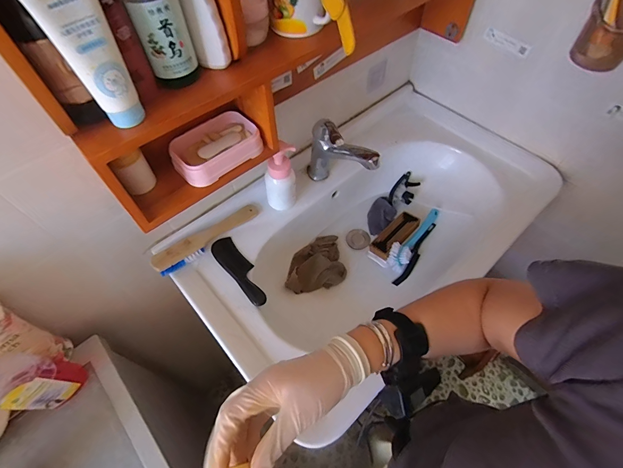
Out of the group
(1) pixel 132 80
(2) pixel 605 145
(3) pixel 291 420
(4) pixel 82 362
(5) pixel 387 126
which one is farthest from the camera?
(5) pixel 387 126

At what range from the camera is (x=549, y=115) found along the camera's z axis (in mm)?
730

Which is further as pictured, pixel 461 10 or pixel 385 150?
pixel 385 150

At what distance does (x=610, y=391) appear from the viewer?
0.588 ft

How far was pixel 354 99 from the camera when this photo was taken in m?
0.797

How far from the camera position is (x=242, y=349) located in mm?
567

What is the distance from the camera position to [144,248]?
2.117 ft

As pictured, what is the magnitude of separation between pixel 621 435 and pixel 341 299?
0.559 meters

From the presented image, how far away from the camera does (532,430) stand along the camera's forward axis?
0.219 meters

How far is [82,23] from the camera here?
30.2cm

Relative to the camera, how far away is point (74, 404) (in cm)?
57.9

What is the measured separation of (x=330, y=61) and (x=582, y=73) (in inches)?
18.93

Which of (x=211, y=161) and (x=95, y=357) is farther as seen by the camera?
(x=95, y=357)

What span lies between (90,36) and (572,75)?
2.627 ft

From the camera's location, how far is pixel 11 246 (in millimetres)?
481

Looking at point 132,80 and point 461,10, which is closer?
point 132,80

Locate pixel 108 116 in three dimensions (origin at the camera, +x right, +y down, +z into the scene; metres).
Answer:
(-0.228, -0.133, 0.371)

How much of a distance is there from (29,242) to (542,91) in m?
0.995

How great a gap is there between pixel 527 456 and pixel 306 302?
52.0 cm

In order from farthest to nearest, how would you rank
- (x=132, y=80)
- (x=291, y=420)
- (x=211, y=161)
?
(x=211, y=161) → (x=132, y=80) → (x=291, y=420)

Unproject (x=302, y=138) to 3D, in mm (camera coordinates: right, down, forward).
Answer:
(-21, -218, 752)

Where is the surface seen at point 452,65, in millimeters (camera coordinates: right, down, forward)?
(350, -419, 821)

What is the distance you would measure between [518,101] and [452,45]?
0.203 m
